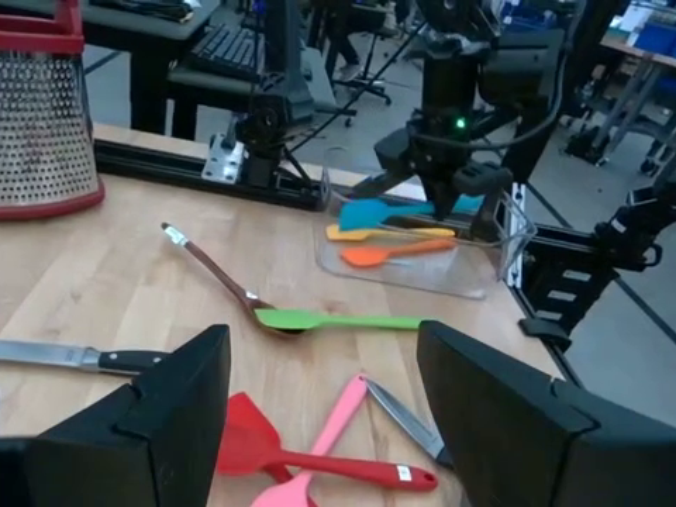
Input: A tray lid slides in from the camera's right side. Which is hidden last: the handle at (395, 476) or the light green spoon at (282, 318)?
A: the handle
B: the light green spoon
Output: B: the light green spoon
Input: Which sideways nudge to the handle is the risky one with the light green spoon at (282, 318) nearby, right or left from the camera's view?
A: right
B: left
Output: B: left
